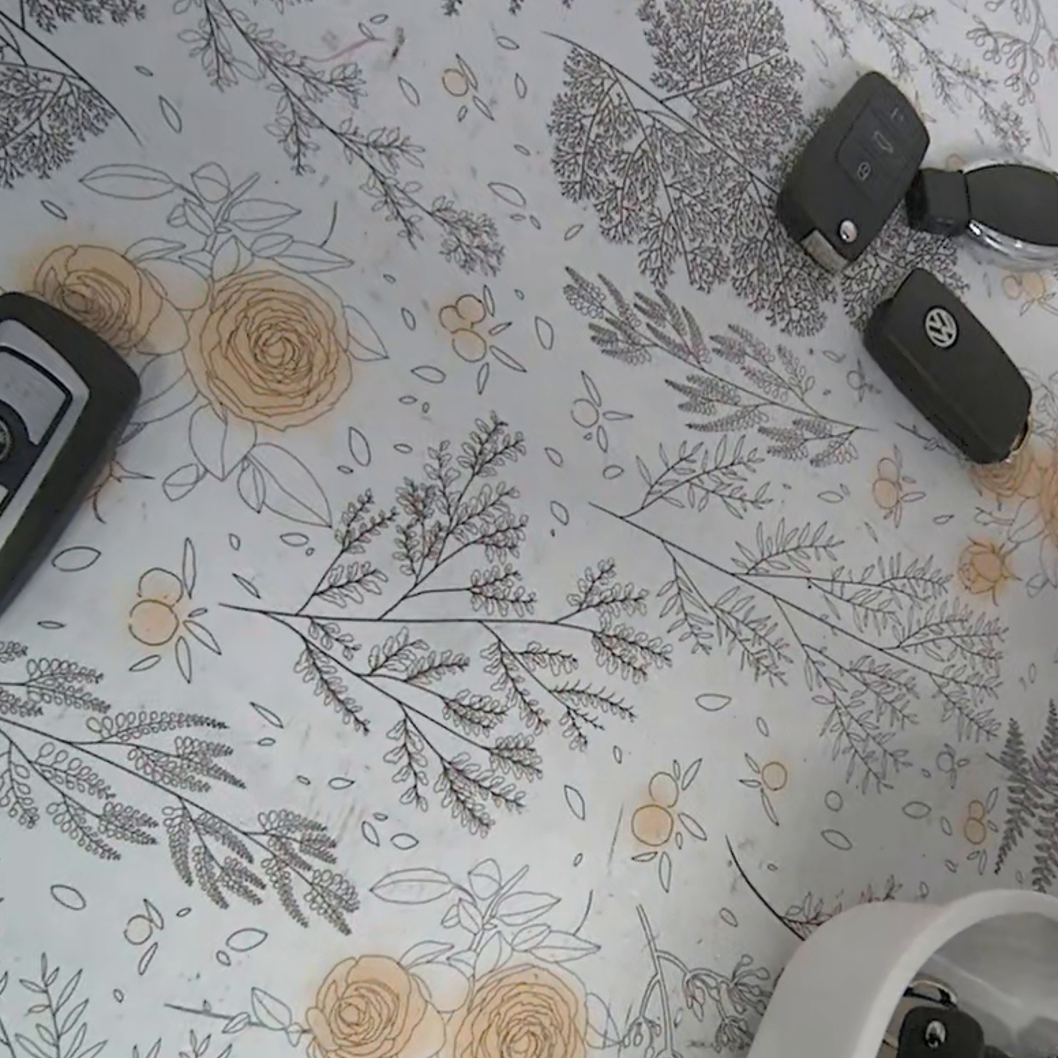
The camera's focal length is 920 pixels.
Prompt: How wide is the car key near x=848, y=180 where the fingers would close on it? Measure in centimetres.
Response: About 3.5 centimetres

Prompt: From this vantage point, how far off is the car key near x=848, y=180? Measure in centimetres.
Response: About 29.1 centimetres

